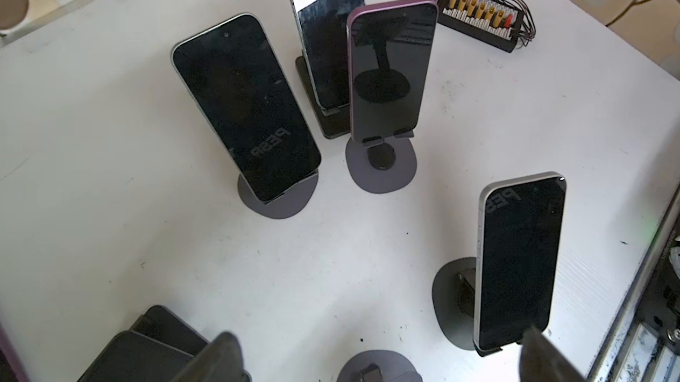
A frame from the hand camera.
Operator: Measure the width of the purple-cased phone at pixel (389, 28) from the image. In inches, please. Use a full sentence.
Robot: In reality, the purple-cased phone at pixel (389, 28) is 2.8 inches wide.
Operator: How wide is the dark phone at pixel (224, 62), for grasping purposes, in inches? Use a full sentence.
Robot: Measured across, the dark phone at pixel (224, 62) comes to 2.7 inches.
Operator: What is the maximum extent of the dark phone at pixel (224, 62), in inches? Use a full sentence.
Robot: The span of the dark phone at pixel (224, 62) along its longest direction is 5.7 inches.
Operator: Camera distance of the purple-cased phone at pixel (389, 28), in inches? Use a full sentence.
Robot: The purple-cased phone at pixel (389, 28) lies at roughly 10.8 inches from the camera.
Operator: closer one? the dark phone at pixel (224, 62) / the grey round-based stand at pixel (382, 167)
Use a full sentence.
Robot: Looking at the dark phone at pixel (224, 62) and the grey round-based stand at pixel (382, 167), what sits nearer the lens is the dark phone.
